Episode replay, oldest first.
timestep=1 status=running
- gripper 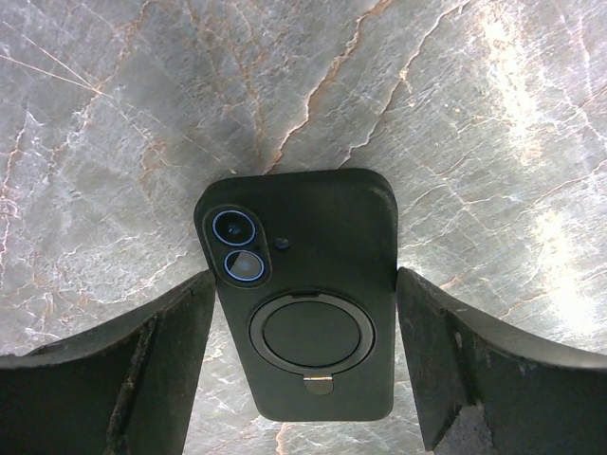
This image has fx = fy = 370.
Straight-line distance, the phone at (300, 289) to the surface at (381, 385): 7.5 cm.
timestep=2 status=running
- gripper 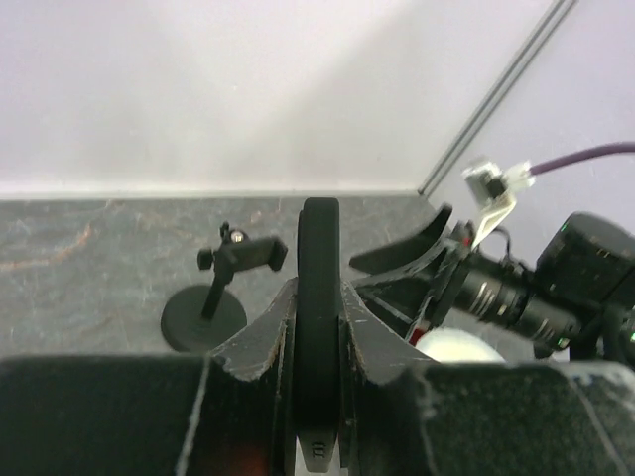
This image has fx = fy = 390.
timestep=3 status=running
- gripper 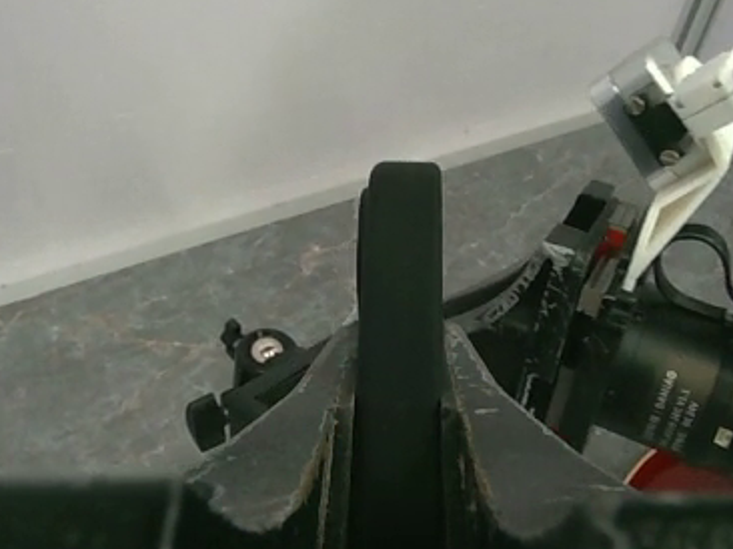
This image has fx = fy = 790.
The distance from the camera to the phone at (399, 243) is 12.0 cm.
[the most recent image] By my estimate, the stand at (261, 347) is 34.1 cm from the camera.
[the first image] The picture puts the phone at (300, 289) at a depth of 15.2 cm.
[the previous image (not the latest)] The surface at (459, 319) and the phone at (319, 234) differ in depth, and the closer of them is the phone at (319, 234).
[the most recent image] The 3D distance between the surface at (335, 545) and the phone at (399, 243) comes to 5.1 cm.
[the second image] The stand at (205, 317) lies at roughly 50.8 cm from the camera.
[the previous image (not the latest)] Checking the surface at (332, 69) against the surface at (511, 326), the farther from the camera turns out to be the surface at (332, 69).
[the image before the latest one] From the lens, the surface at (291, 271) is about 65.6 cm away.
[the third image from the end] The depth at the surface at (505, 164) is 13.0 cm.
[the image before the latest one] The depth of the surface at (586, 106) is 73.1 cm.
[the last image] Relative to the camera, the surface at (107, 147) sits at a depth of 57.3 cm.
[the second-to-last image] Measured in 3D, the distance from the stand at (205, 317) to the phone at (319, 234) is 42.9 cm.
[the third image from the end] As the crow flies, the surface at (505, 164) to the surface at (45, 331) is 23.3 cm.
